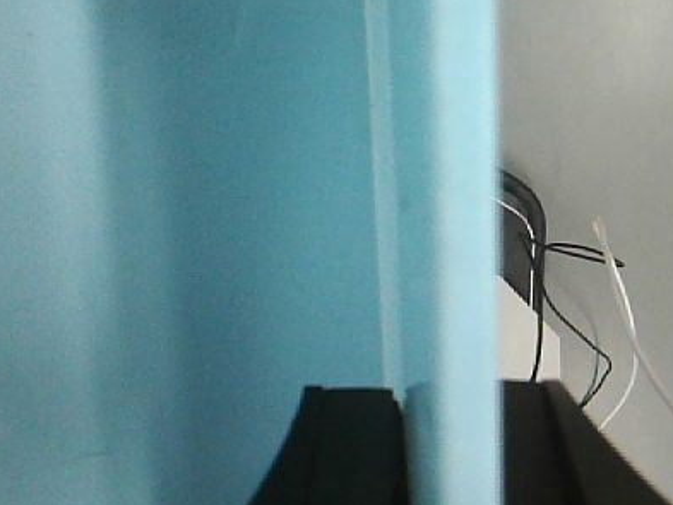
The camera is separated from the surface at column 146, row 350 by 7.9 inches.
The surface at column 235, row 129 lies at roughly 7.6 inches from the camera.
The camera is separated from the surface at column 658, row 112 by 37.2 inches.
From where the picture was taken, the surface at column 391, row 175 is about 7.2 inches away.
